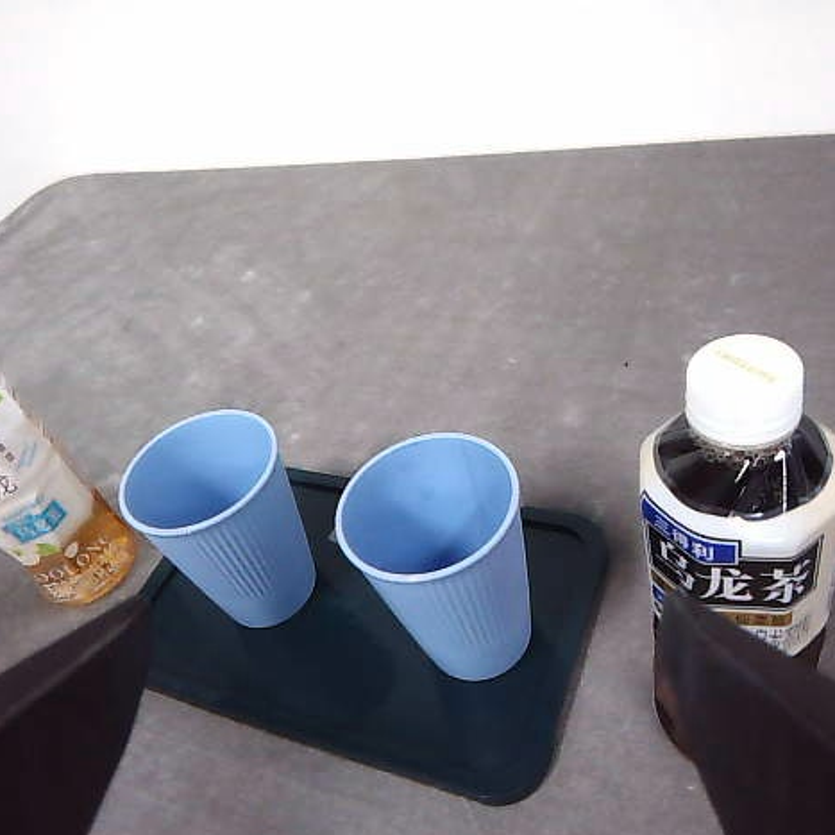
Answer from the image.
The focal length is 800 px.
Prompt: Is the tray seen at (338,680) on the left or right of the gripper as seen in the photo?
[a] right [b] left
Response: [b] left

Prompt: How far ahead of the fingertips, along the gripper's axis, is the tray?
[a] 507 millimetres [b] 238 millimetres
Response: [b] 238 millimetres

